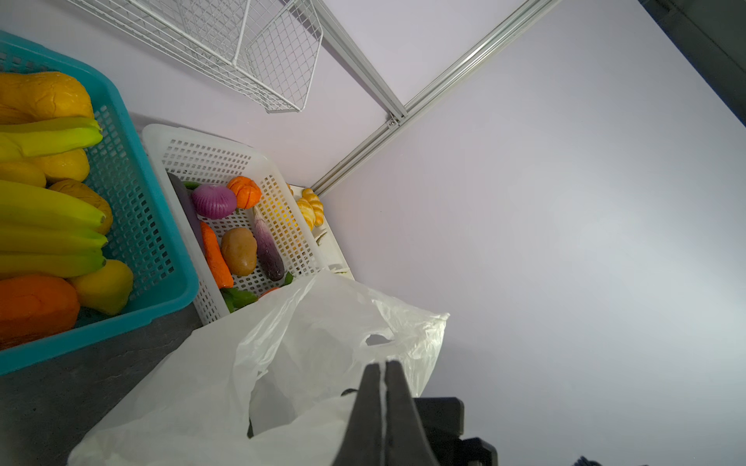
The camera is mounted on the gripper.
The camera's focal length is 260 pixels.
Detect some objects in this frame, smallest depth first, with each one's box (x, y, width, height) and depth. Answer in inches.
- teal plastic basket: [0, 31, 199, 343]; 13.7 in
- orange carrot: [200, 222, 34, 67]; 17.5 in
- purple eggplant: [168, 172, 37, 82]; 17.5 in
- white plastic basket: [142, 124, 184, 201]; 18.7 in
- purple onion: [192, 184, 45, 35]; 18.8 in
- brown potato: [221, 227, 36, 49]; 19.0 in
- purple eggplant: [253, 207, 32, 74]; 21.6 in
- small orange pumpkin: [227, 176, 35, 33]; 21.9 in

